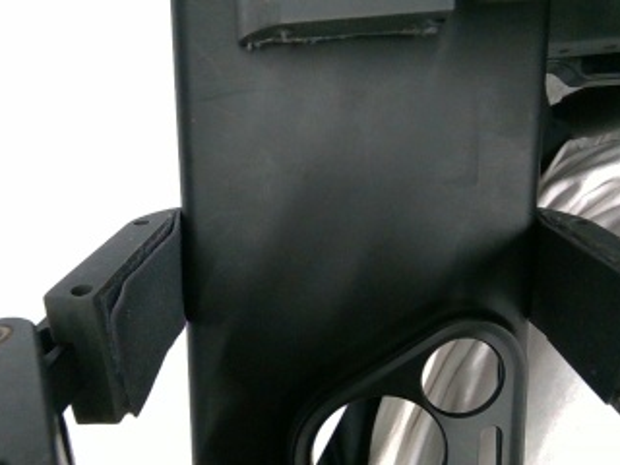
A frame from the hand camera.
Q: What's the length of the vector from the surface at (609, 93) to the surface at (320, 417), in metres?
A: 0.385m
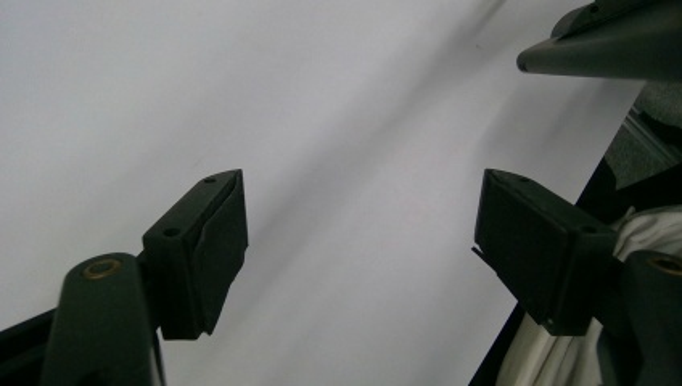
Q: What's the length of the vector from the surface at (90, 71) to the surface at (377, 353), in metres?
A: 0.220m
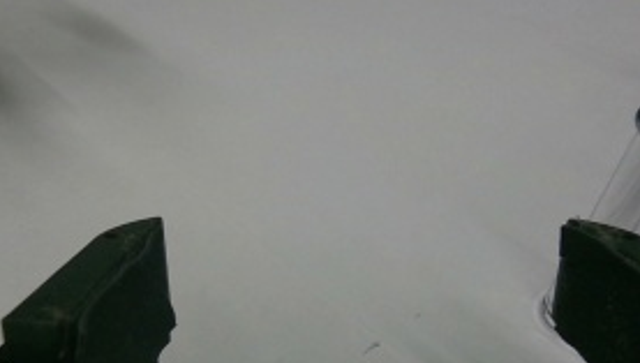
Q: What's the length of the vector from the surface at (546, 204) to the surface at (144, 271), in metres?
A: 0.164m
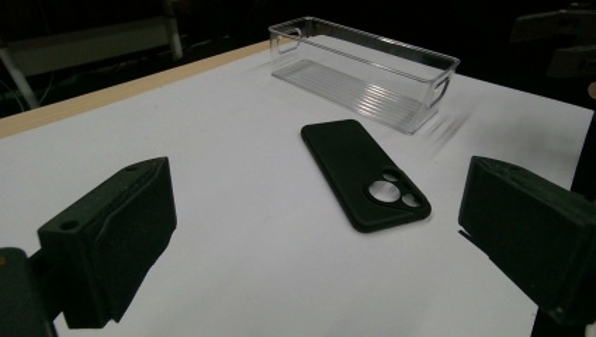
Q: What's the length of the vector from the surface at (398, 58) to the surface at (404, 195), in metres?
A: 0.249m
